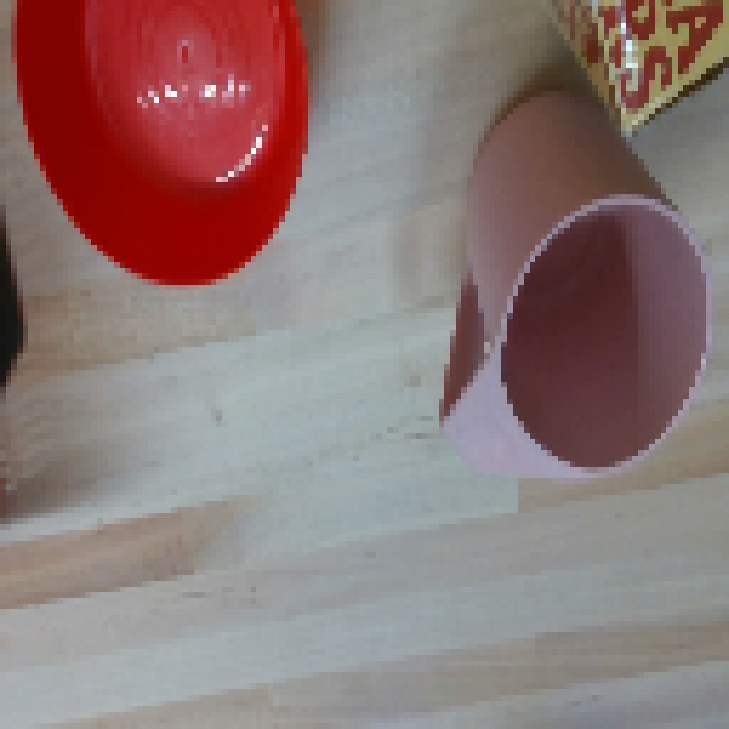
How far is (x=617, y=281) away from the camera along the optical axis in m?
0.32

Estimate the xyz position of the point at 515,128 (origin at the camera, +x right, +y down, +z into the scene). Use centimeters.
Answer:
(6.6, -7.7, 30.9)

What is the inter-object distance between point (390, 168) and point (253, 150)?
6.5cm

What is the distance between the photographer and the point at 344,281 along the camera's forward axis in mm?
357

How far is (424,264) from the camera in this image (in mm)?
355

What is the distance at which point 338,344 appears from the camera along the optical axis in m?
0.37

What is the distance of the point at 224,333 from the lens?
0.37 m

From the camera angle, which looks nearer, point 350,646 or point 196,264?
point 196,264

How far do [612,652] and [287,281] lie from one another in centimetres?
26.7

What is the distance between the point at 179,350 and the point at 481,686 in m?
0.25

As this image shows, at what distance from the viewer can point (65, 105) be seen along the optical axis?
309 mm

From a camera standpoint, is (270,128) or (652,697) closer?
(270,128)

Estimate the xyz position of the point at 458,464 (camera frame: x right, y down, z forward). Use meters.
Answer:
(0.052, 0.043, 0.394)

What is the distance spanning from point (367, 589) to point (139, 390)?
159 mm

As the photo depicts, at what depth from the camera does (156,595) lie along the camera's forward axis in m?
0.42

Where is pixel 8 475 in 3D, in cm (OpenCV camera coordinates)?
(-19.9, 4.7, 39.5)

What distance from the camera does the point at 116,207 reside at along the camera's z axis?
312 millimetres

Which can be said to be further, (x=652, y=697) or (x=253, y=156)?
(x=652, y=697)

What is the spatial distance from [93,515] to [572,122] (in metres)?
0.30

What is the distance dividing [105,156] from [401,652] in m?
0.28

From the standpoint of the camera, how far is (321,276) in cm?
35.6
